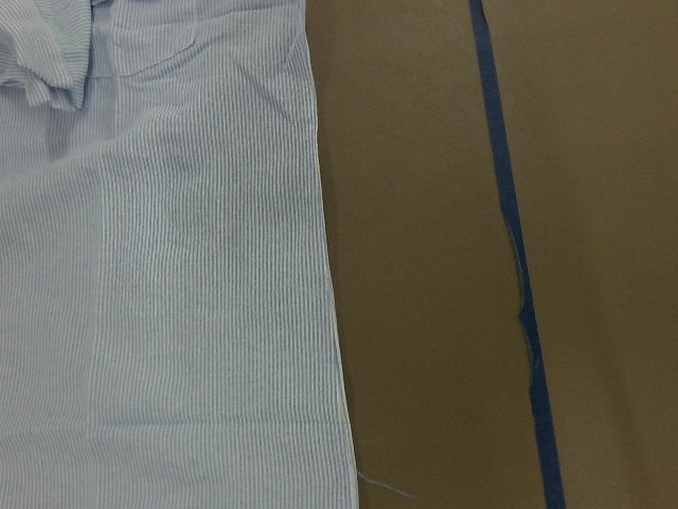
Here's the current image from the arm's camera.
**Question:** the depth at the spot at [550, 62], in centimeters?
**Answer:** 30.3 cm, roughly.

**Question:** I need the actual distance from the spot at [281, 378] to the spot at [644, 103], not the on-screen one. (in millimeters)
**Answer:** Roughly 271 mm.

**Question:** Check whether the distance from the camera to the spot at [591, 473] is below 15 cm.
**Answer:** No

